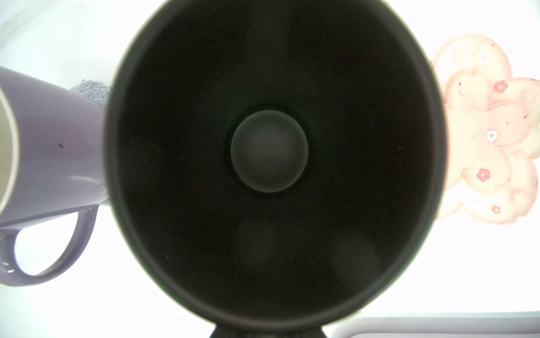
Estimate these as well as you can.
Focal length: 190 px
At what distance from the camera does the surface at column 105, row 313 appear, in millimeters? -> 182 millimeters or so.
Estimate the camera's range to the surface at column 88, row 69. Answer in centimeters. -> Its depth is about 17.6 centimeters.
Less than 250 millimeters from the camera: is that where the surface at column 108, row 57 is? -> Yes.
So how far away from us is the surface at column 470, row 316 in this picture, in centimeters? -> That's 16.5 centimeters.
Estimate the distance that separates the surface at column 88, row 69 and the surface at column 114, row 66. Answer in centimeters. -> It comes to 2.6 centimeters.
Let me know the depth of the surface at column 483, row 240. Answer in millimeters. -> The camera is 163 millimeters from the surface at column 483, row 240.
